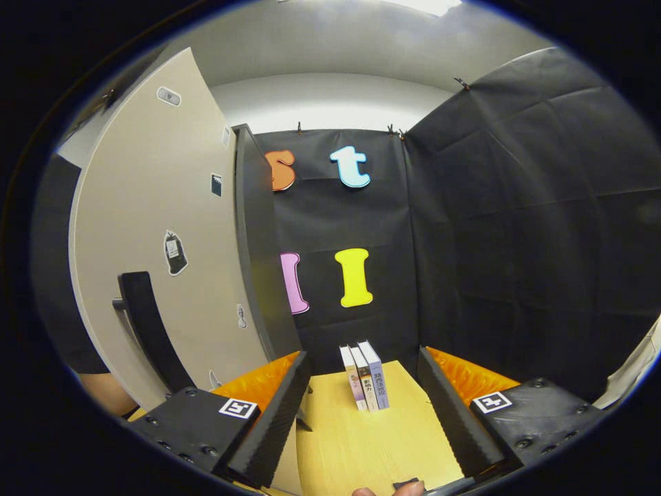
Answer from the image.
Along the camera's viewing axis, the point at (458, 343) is 68.2 cm out.
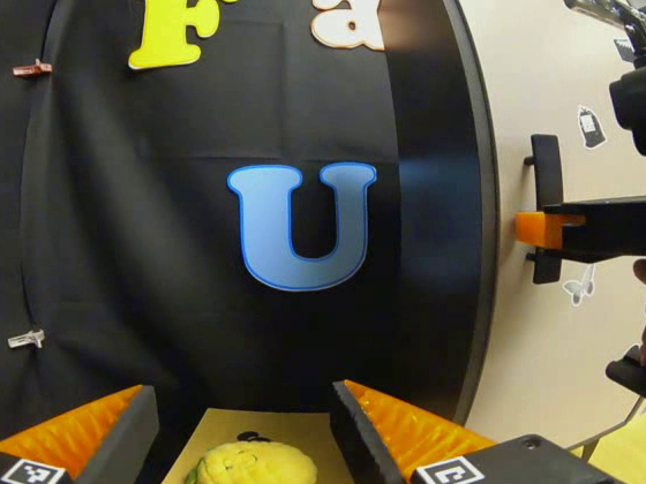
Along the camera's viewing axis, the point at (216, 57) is 69.0 cm out.
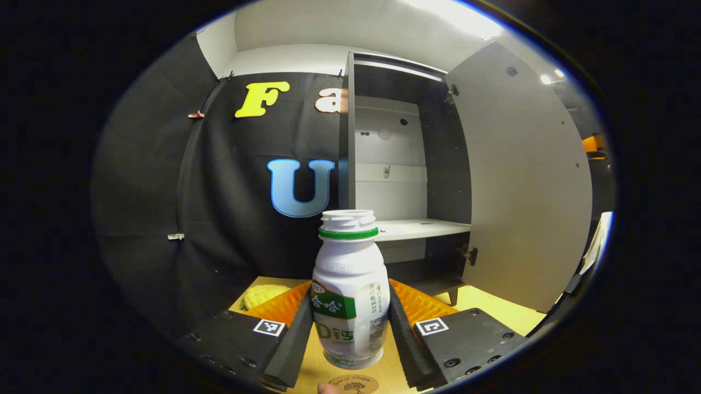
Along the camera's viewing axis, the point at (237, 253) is 68.1 cm out.
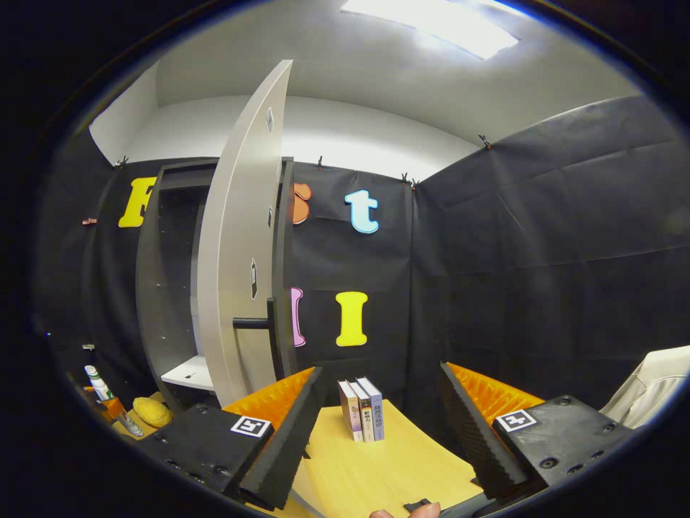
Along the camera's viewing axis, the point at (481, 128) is 147.1 cm out.
